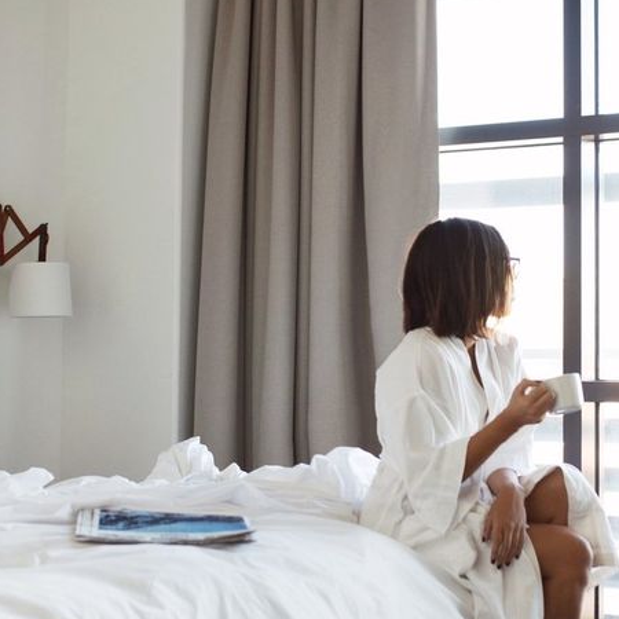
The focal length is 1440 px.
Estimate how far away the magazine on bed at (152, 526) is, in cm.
235.0
